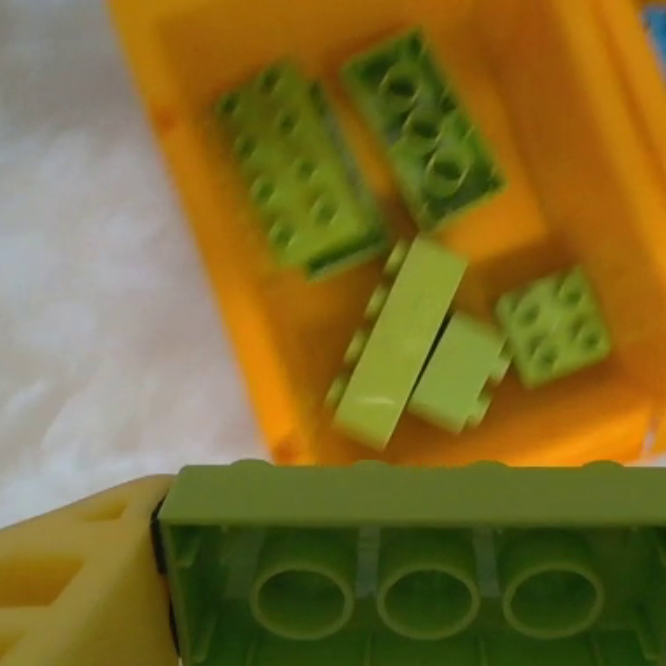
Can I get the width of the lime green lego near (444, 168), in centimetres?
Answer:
2.9
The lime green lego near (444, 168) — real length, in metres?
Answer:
0.062
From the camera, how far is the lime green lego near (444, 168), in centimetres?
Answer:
23.5
